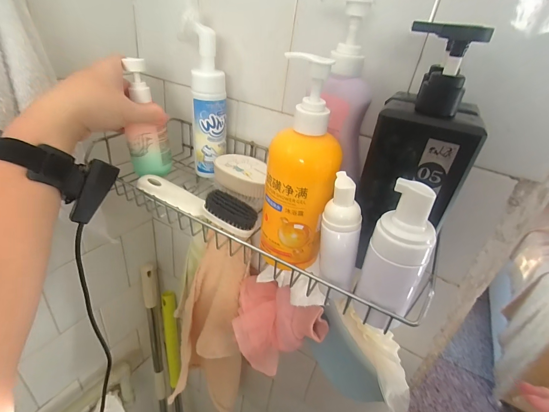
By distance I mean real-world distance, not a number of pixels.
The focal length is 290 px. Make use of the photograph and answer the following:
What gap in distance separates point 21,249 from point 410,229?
12.33 inches

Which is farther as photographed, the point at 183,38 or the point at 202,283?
the point at 202,283

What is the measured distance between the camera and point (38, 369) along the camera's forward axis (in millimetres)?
580

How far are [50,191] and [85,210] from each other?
0.138 ft

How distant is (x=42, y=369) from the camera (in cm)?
58.6

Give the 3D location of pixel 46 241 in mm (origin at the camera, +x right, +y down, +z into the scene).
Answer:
(-213, 33, 272)

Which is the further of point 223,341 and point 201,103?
point 223,341

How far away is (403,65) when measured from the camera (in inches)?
12.34

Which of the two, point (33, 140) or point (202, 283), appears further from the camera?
point (202, 283)

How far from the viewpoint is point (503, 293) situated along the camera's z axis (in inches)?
89.53

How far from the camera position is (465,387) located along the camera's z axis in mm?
1884

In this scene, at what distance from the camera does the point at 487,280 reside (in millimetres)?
357

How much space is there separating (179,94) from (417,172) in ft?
1.365

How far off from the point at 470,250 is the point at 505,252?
35 mm

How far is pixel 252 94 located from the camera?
16.52 inches

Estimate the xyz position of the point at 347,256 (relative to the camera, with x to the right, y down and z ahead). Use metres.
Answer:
(0.066, 0.045, 0.264)

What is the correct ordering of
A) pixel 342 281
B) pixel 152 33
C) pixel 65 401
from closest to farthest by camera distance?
pixel 342 281, pixel 152 33, pixel 65 401

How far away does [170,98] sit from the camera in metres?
0.507

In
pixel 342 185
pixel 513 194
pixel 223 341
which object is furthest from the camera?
pixel 223 341

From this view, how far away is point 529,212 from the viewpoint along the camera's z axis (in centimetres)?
30.5

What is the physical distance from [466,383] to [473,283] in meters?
2.129

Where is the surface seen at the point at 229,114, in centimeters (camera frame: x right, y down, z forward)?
(-7.0, -14.2, 45.3)

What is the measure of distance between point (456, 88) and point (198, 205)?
11.41 inches
